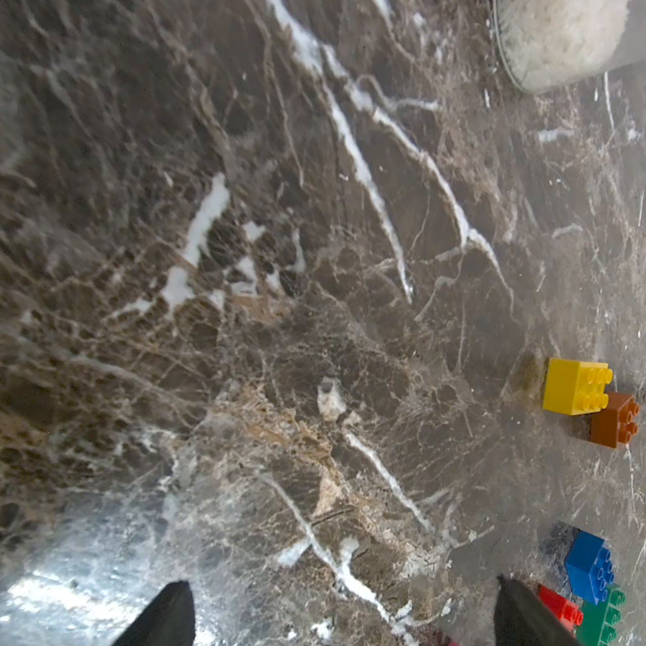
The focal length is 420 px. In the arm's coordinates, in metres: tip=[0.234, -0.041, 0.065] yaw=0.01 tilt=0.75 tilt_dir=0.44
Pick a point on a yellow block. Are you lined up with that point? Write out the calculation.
Yellow block: pixel (576, 381)
Spot straight below the gripper: (230, 506)
Gap right in the image ≈ 0.219 m
Gap up in the image ≈ 0.013 m
Image right, in the arm's axes = (cos(yaw), sin(yaw)) = (cos(0.01), sin(0.01)) = (1.000, 0.010)
Image up, in the arm's axes = (-sin(yaw), cos(yaw)) = (-0.010, 1.000)
Move = gap right · image right + gap up · image up = 0.219 · (1.000, 0.010) + 0.013 · (-0.010, 1.000) = (0.219, 0.015) m
Goal = tip + move = (0.234, -0.041) + (0.219, 0.015) = (0.453, -0.026) m
Length of the move = √(0.219² + 0.015²) = 0.220 m
Lined up (within 0.02 m)? 0.220 ≥ 0.02, so no
